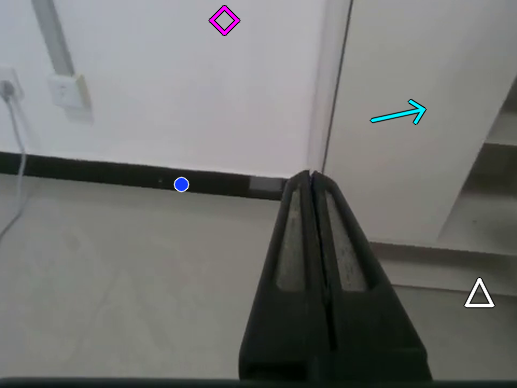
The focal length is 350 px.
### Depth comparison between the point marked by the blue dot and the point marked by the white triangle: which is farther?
the point marked by the blue dot

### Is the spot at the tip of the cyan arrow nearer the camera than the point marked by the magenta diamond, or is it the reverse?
the spot at the tip of the cyan arrow

